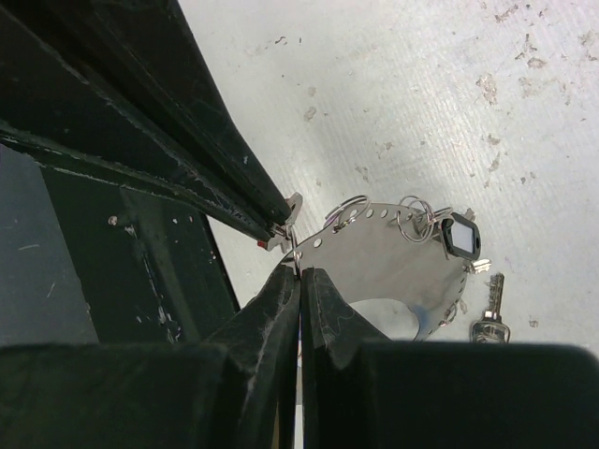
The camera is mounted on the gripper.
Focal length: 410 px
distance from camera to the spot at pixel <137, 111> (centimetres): 8.5
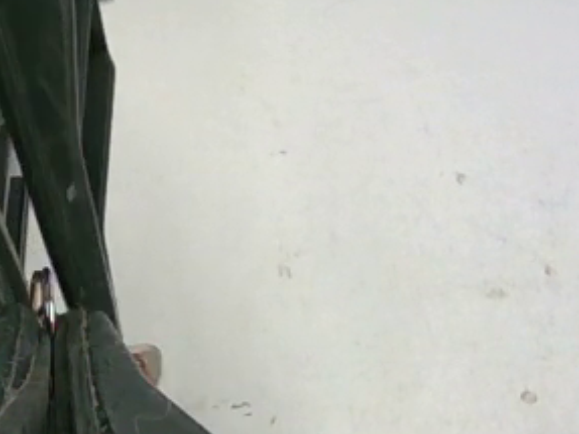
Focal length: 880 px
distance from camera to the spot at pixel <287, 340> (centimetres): 44.5
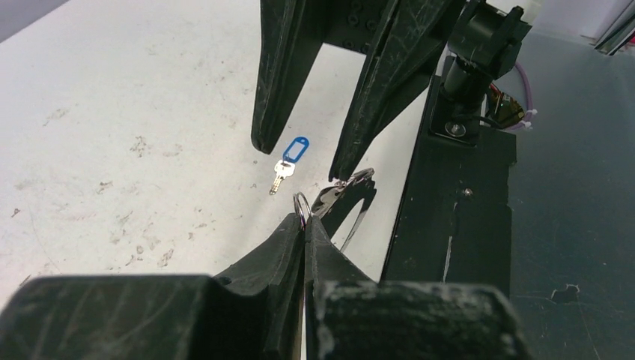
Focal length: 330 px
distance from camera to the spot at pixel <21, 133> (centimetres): 43.4
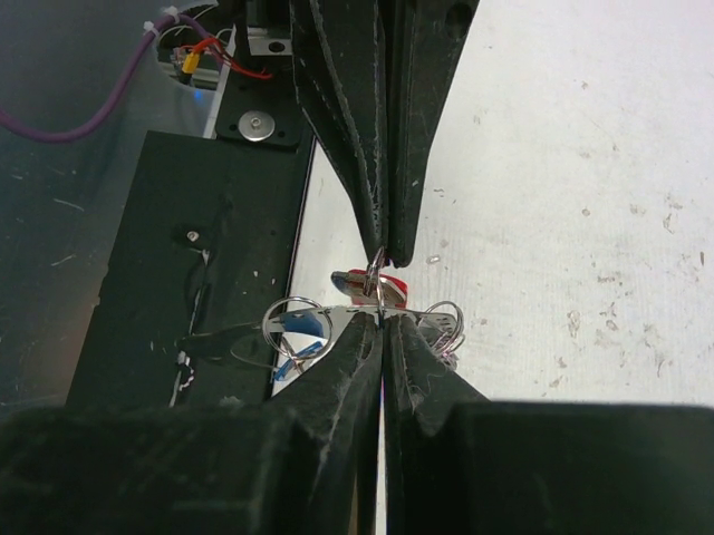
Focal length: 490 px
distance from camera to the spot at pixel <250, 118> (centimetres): 41.3
